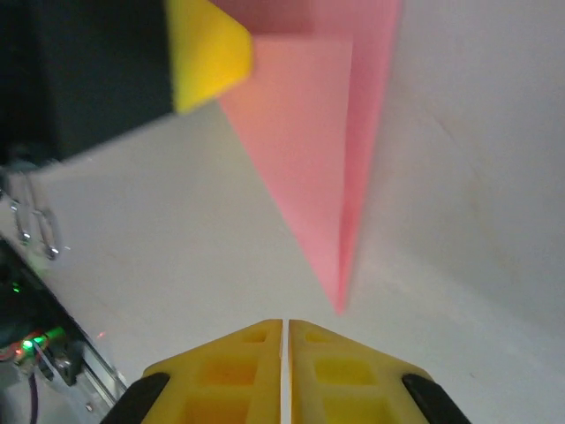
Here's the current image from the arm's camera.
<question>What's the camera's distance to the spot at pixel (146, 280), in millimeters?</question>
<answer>About 226 millimeters.</answer>
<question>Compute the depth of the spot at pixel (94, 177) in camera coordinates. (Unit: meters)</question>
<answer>About 0.242 meters.</answer>
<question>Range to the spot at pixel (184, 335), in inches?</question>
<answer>8.3 inches from the camera.</answer>
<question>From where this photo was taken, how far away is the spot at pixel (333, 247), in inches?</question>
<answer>It's roughly 5.3 inches from the lens.</answer>
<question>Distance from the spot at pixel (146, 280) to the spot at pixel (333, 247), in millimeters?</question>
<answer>146 millimeters</answer>
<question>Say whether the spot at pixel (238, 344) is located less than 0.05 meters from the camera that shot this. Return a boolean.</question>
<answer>False</answer>
